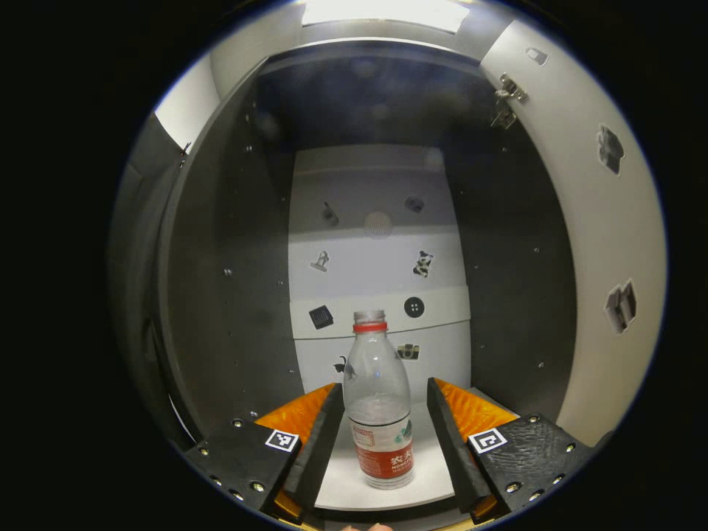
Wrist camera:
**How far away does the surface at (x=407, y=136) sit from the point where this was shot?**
The camera is 425mm from the surface at (x=407, y=136).

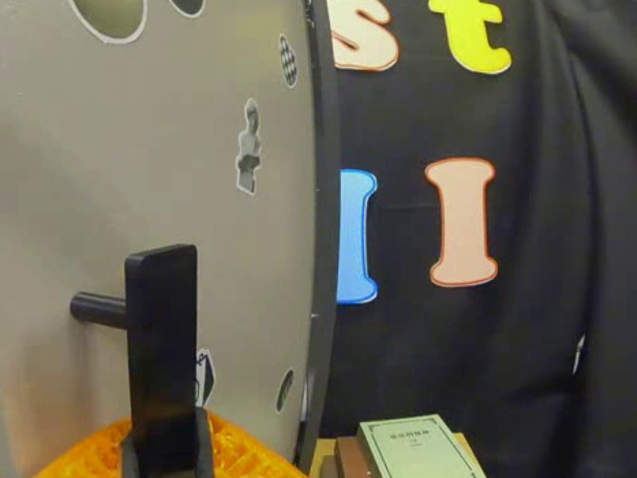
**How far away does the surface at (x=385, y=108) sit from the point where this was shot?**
The camera is 837mm from the surface at (x=385, y=108).

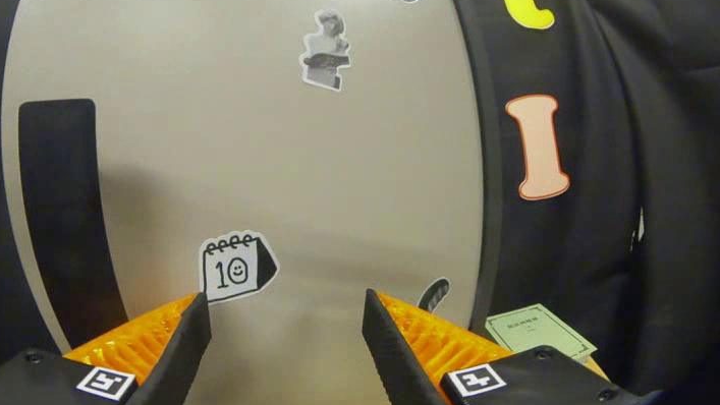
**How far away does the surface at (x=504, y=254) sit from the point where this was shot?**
The camera is 769mm from the surface at (x=504, y=254).

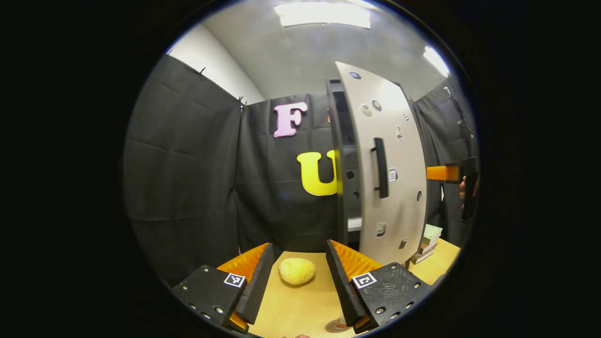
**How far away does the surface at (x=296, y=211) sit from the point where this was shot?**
The camera is 945mm from the surface at (x=296, y=211).

